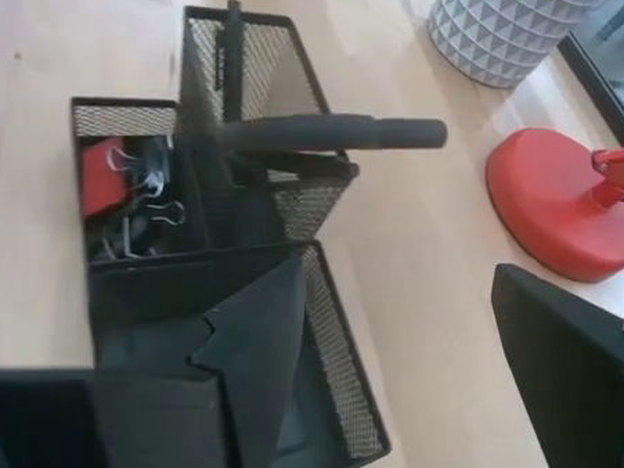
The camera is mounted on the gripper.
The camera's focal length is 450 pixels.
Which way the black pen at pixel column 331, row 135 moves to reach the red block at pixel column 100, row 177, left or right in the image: left.
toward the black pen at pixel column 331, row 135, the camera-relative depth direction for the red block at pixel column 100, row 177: closer
